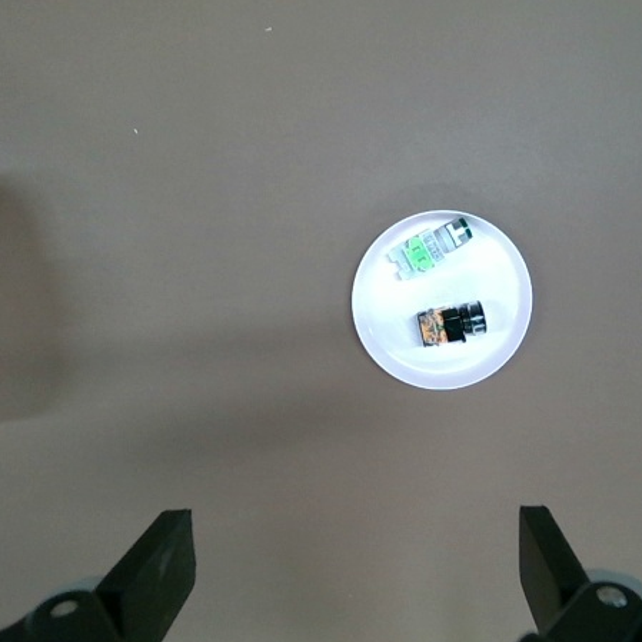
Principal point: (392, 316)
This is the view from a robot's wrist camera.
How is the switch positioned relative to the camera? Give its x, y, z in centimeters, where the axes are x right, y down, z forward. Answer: (5.6, 0.7, 55.7)
